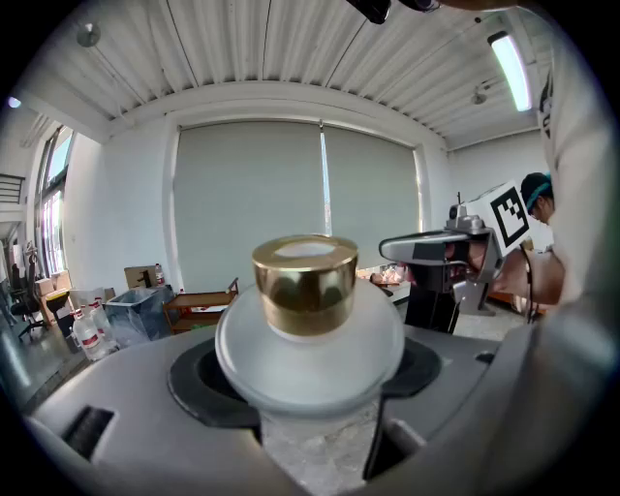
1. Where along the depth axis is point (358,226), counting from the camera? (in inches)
76.2 in
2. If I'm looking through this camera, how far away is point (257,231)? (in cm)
161.9 cm
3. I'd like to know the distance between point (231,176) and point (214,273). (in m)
1.143 m
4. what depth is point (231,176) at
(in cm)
146.0 cm
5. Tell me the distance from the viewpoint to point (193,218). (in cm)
139.8 cm
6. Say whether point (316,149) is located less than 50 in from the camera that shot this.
no
